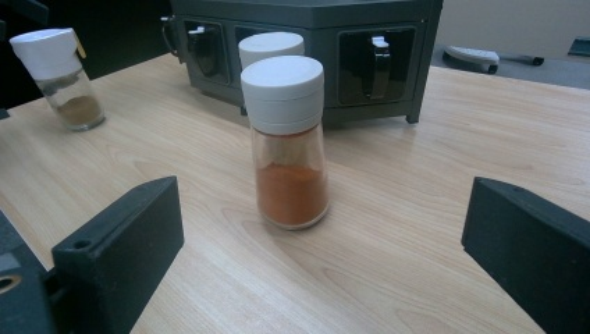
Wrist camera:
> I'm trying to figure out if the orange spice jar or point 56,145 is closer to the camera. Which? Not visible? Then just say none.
The orange spice jar.
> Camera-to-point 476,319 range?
Approx. 217 millimetres.
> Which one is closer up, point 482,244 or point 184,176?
Point 482,244.
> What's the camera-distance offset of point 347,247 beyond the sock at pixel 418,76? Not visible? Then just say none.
none
